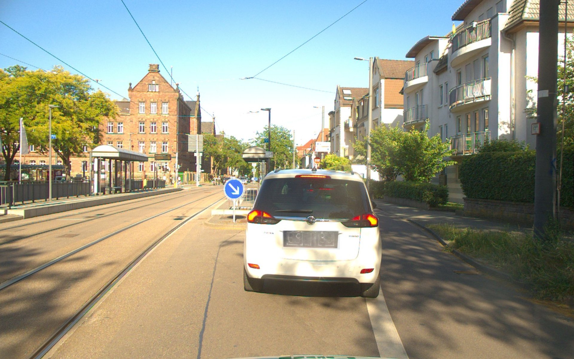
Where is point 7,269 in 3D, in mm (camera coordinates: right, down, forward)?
(-4740, 1476, 8052)

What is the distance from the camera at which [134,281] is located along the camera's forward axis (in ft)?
23.2

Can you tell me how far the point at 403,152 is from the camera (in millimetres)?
29463

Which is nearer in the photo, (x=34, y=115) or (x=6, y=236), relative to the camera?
(x=6, y=236)

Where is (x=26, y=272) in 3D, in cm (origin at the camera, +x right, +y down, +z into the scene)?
(-429, 147, 781)

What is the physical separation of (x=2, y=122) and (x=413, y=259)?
173 feet

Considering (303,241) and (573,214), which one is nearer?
(303,241)

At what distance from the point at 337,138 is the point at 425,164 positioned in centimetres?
4071

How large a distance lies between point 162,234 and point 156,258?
3910 millimetres

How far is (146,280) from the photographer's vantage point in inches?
283

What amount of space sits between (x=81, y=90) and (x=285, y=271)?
57525 millimetres

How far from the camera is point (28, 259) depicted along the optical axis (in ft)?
29.6

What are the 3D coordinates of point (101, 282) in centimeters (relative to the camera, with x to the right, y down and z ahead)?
(-281, 149, 712)

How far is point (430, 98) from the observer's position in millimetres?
35017

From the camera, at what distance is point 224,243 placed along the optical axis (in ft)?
36.4

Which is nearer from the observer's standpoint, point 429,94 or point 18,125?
point 429,94

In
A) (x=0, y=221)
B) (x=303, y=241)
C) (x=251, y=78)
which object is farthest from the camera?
(x=251, y=78)

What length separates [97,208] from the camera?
75.4 ft

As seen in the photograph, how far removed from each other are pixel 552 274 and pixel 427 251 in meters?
4.18

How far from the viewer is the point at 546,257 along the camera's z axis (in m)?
7.52

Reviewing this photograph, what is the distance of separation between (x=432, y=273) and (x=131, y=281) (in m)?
4.88

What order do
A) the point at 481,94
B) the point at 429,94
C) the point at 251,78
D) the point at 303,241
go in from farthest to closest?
the point at 429,94
the point at 481,94
the point at 251,78
the point at 303,241

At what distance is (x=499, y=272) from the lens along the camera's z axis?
27.1 feet
